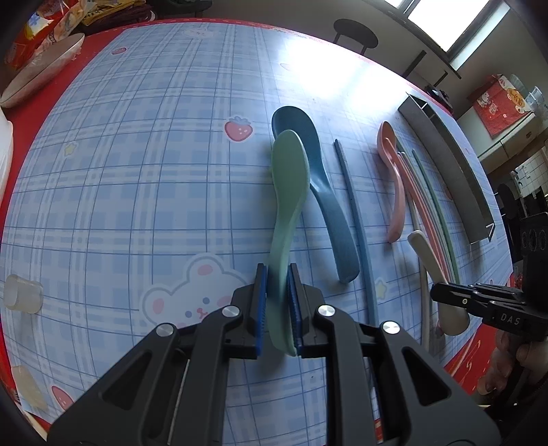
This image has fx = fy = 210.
Q: what depth is the spot at (x=324, y=341) at
A: roughly 6.5 cm
Q: Along the viewing direction, how far away is the spot at (x=295, y=328)?
A: roughly 7.4 cm
Q: Distance of the spot at (x=130, y=107) from the lens?
A: roughly 14.4 cm
Q: From the camera, how far is the spot at (x=273, y=283)?
A: roughly 11.1 cm
Q: Can you tell how far the spot at (x=267, y=296) is from the camera?
A: roughly 11.3 cm
Q: Is the spot at (x=375, y=172) at a shallower depth than the spot at (x=337, y=221)? True or false?
A: false
